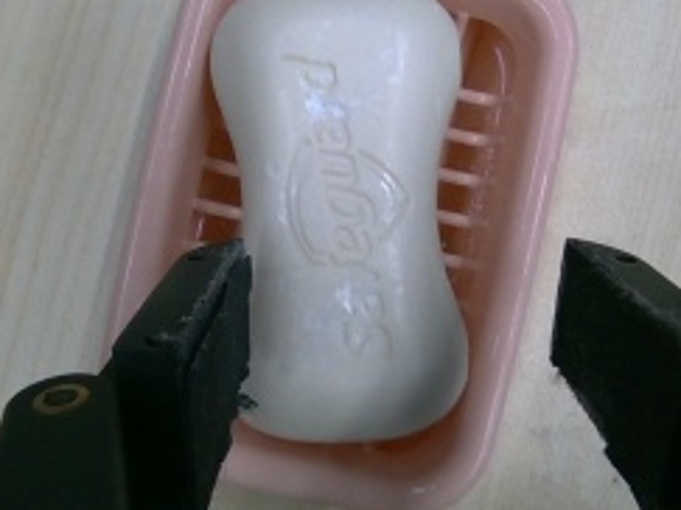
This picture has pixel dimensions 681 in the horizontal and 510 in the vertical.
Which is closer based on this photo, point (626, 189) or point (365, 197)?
point (365, 197)

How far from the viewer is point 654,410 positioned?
0.074 metres

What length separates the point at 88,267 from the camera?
15.9cm

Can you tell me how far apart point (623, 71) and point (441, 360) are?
0.098m

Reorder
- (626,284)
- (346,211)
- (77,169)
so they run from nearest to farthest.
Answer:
(626,284)
(346,211)
(77,169)

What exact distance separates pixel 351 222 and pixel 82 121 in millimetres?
88

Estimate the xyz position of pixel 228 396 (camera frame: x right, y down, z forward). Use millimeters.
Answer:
(-15, 19, 84)

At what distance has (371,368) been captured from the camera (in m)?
0.112

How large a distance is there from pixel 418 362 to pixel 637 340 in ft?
0.142

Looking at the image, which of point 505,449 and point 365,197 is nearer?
point 365,197

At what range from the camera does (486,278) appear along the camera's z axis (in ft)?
0.427

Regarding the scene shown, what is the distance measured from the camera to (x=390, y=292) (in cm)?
11.1

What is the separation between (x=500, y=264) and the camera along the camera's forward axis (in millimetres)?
127

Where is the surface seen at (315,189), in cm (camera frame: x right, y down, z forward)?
(-0.5, -1.2, 11.1)

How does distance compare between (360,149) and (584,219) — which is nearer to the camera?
(360,149)

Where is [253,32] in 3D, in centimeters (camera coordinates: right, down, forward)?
(-1.6, -4.2, 11.3)

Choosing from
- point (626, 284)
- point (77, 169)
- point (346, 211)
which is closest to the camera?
point (626, 284)

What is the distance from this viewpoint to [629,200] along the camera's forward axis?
0.159m

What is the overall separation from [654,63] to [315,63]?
3.97 inches

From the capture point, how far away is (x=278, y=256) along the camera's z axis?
112 millimetres

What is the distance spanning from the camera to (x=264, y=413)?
116mm

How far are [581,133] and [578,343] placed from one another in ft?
0.276
